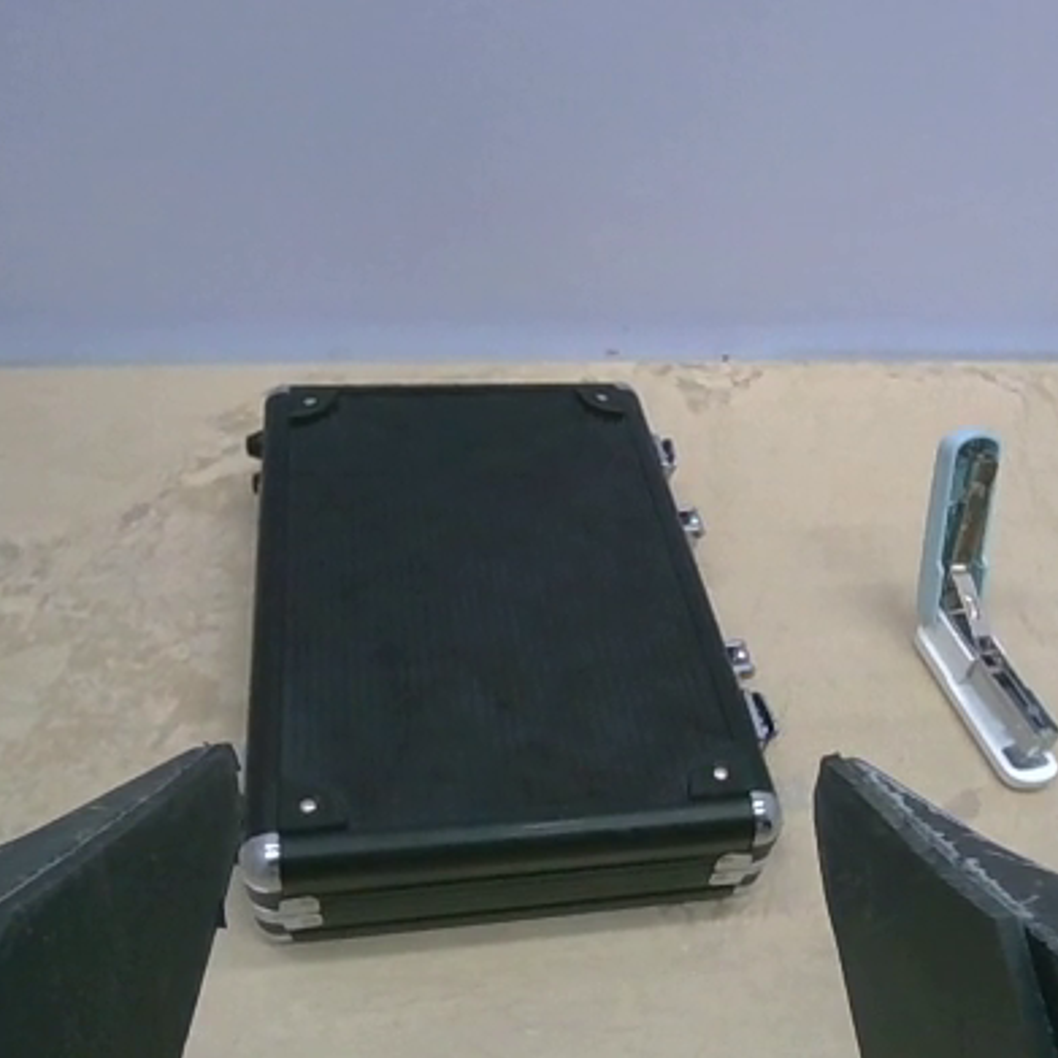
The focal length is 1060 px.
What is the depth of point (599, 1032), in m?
0.401
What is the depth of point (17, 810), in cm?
44.0
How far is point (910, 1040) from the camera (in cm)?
10.7
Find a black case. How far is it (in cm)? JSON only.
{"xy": [504, 726], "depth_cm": 42.1}
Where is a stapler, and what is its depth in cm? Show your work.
Location: (1010, 726)
Opposite edges: (939, 452), (1008, 783)
Apparent size = √((1008 − 939)² + (783 − 452)²) = 338 px
Real size ≈ 16.4 cm
Distance from the camera = focal length × real size / apparent size = 1060 × 16.4 / 338 = 51.4 cm
